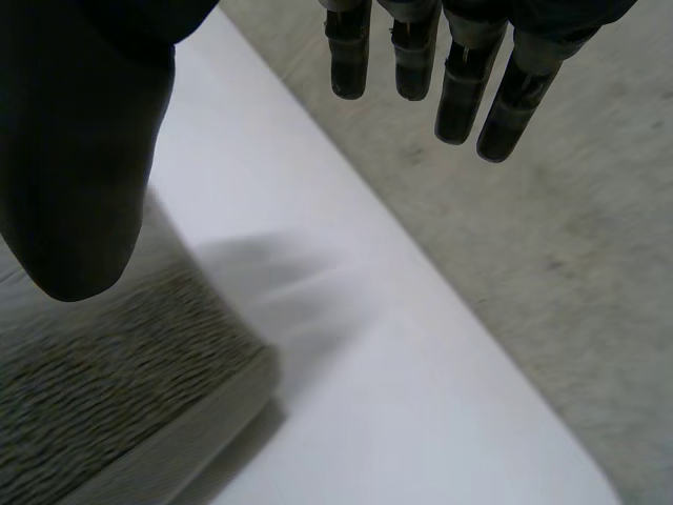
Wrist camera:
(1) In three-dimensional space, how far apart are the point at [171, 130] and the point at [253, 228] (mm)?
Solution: 107 millimeters
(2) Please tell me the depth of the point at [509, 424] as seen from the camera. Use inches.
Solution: 15.9 inches
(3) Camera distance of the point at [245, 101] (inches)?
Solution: 17.8 inches
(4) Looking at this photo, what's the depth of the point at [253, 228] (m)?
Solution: 0.336 meters
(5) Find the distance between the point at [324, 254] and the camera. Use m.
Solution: 0.378 meters
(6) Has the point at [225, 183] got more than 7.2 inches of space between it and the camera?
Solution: yes
